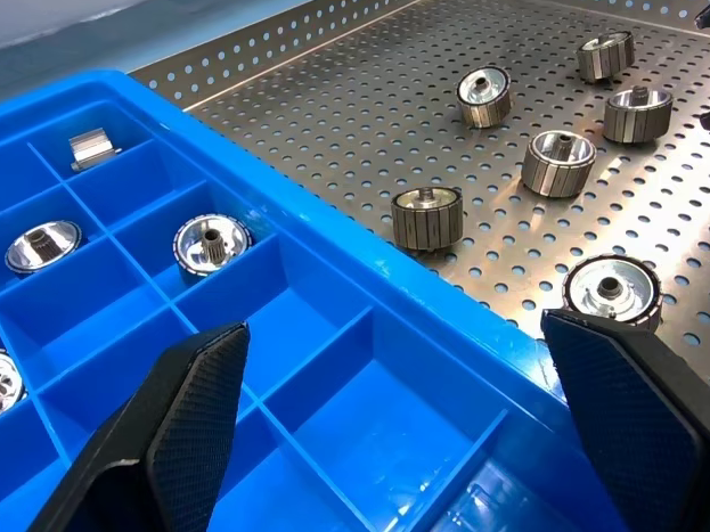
closest to cam between pixel (418, 412) and pixel (19, 150)?
[a] pixel (418, 412)
[b] pixel (19, 150)

a

Which one is more distant from the lens: pixel (644, 423) or pixel (500, 355)?
[a] pixel (644, 423)
[b] pixel (500, 355)

b

Camera-to-pixel (536, 41) range?
[a] 9 in
[b] 18 in
[c] 5 in

b

Next, the distance between pixel (10, 66) and pixel (644, 423).
[a] 47 in
[b] 103 in
[c] 226 in
[d] 21 in

d

Do you think pixel (529, 479) or pixel (10, 66) is closer to the camera?
[a] pixel (529, 479)
[b] pixel (10, 66)

a

